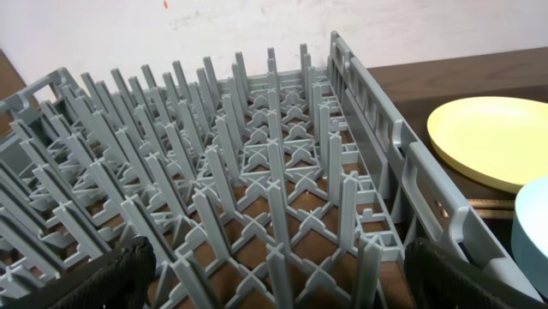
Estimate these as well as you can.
### is point [143, 107] more distant from the lens than point [377, 35]
Write 1 for yes and 0 for no.
0

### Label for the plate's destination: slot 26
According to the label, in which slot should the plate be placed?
The plate should be placed in slot 26.

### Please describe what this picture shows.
The picture shows a grey plastic rack with rows of upright pegs, with a yellow plate and part of a pale blue item to its right and dark gripper fingers at the lower edge.

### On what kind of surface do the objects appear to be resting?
A dark brown, wood-like surface

